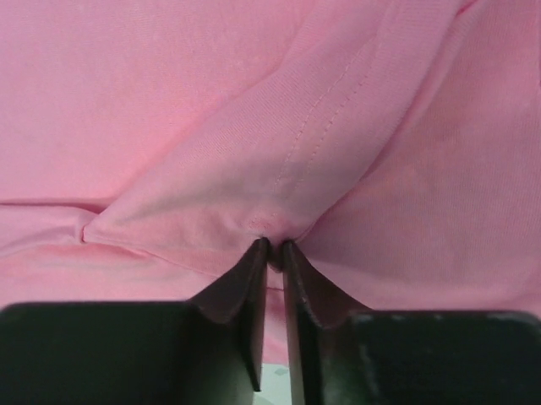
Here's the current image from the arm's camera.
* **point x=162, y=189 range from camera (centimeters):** 14.8
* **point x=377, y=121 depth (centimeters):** 11.4
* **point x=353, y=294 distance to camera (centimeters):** 15.7
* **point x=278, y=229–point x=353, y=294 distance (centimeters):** 4.9
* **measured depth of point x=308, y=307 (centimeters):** 7.4
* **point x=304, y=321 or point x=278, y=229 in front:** point x=304, y=321
